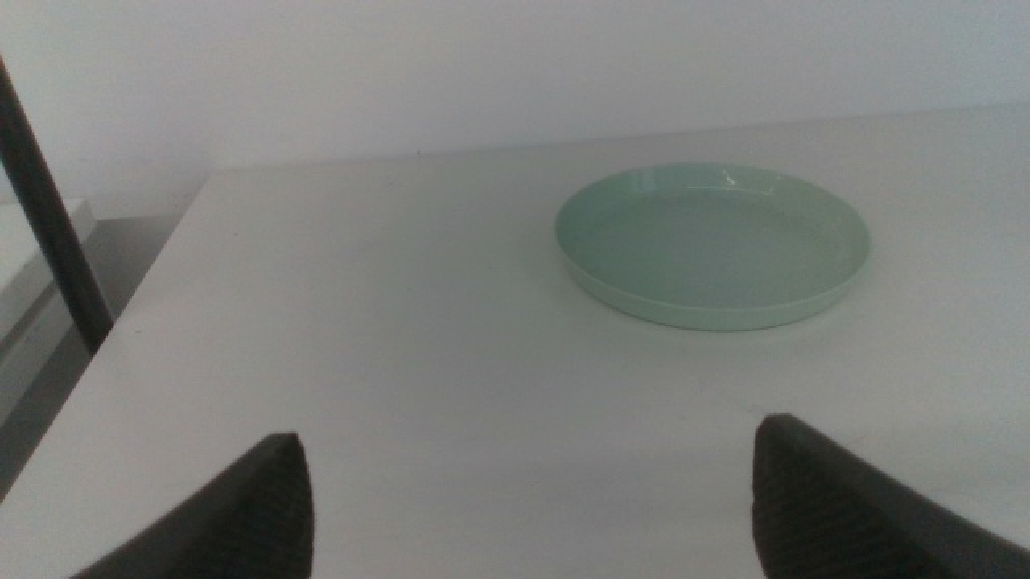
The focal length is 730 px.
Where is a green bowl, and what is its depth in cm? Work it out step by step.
Location: (710, 246)
Opposite edges: (562, 247), (868, 247)
Size in pixels = 868 - 562 = 306 px
True size ≈ 18.3 cm
Distance = focal length · true size / size in pixels = 730 · 18.3 / 306 = 43.7 cm
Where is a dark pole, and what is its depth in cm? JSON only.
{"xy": [26, 169], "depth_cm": 37.9}
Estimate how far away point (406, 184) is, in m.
0.586
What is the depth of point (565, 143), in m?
0.636
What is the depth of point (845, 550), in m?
0.090
